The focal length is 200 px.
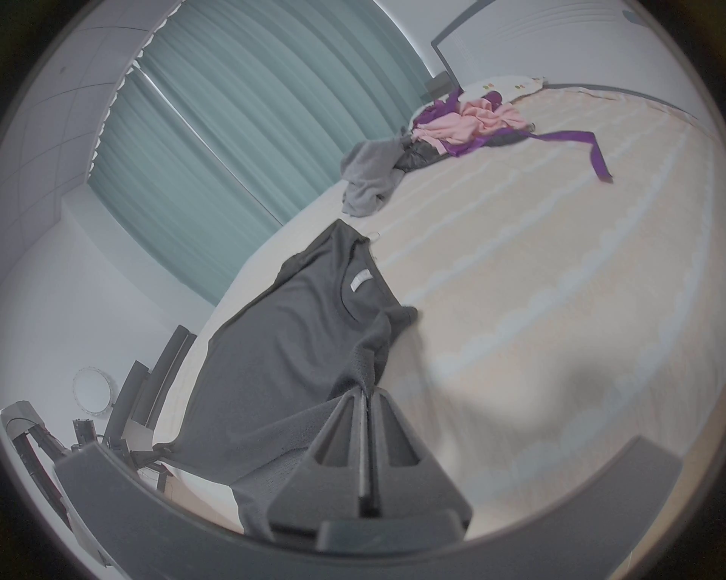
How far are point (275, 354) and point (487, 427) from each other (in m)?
0.25

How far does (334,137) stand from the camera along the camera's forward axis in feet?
4.06

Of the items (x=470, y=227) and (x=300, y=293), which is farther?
(x=300, y=293)

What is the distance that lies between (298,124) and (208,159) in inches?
32.60

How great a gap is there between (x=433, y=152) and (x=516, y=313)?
1.446 feet

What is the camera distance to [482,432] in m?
0.08

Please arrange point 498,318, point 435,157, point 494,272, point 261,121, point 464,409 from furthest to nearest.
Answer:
point 261,121
point 435,157
point 494,272
point 498,318
point 464,409

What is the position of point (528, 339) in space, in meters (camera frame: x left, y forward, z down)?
(-0.104, 0.099, 0.031)

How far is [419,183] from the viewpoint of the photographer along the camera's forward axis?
358 millimetres

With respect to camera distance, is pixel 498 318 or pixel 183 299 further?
pixel 183 299

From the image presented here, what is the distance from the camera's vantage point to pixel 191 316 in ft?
6.31

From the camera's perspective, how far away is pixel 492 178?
8.83 inches

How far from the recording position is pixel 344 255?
0.30 m

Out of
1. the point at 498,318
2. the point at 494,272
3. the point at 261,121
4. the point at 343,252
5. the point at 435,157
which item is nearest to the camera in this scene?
the point at 498,318

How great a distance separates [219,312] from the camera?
0.81m

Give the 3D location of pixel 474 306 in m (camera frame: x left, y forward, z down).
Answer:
(-0.087, 0.139, 0.013)

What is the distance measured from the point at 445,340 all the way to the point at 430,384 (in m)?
0.04

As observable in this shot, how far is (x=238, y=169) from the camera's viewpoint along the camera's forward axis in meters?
1.29

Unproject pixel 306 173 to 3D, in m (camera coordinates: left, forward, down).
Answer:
(0.446, 1.389, -0.929)

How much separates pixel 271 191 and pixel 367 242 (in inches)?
61.98

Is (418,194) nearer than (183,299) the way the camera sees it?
Yes

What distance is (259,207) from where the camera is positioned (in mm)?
1523

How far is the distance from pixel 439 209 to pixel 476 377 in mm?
225
